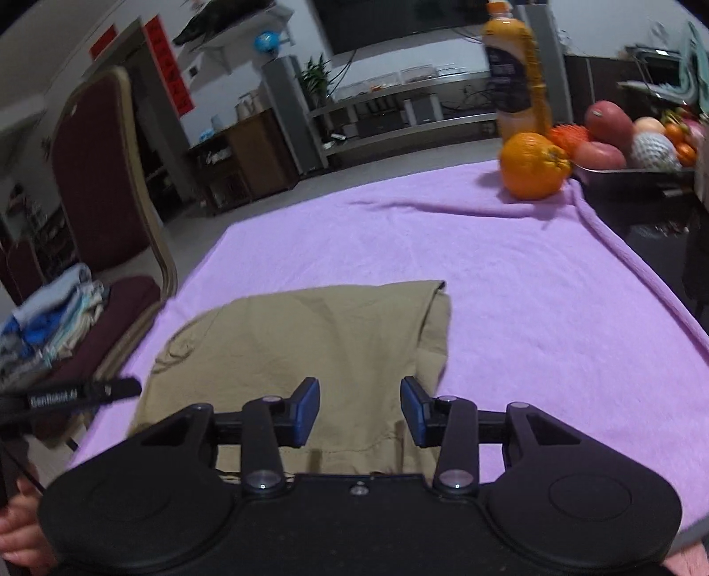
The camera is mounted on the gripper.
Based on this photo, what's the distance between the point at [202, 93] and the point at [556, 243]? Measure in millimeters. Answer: 2828 millimetres.
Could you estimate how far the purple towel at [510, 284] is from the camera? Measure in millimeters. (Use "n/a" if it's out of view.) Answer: 278 millimetres.
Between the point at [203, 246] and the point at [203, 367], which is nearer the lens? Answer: The point at [203, 367].
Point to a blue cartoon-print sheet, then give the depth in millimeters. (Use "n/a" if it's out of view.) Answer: n/a
